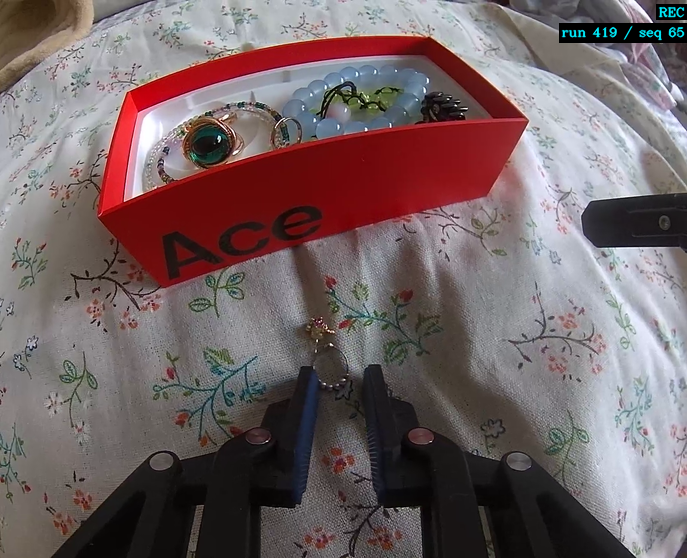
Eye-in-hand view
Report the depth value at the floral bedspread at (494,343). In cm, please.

~12.2 cm

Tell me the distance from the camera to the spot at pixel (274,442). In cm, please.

~7.4 cm

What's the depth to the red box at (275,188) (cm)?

~10.6 cm

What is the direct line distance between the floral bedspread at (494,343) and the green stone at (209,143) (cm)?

~14.3 cm

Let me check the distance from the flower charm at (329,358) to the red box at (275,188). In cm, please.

~6.8 cm

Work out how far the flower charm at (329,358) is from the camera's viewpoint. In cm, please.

~12.3 cm

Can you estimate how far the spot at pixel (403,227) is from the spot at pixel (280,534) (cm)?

~14.1 cm

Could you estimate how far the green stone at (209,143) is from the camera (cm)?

~10.7 cm

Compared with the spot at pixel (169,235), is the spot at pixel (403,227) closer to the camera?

no

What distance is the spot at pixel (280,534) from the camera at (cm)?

~8.6 cm

